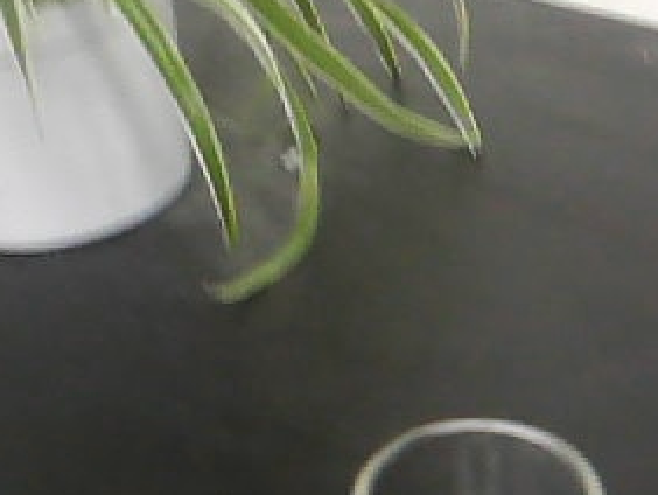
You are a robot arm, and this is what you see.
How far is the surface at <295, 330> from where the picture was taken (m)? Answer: About 0.532m.
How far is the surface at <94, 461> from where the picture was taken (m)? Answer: About 0.475m.
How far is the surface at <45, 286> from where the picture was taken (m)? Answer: About 0.597m.
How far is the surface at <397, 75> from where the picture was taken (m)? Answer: About 0.745m.
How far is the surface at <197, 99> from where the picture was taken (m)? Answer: About 0.452m.
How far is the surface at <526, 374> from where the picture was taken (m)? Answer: About 0.478m.
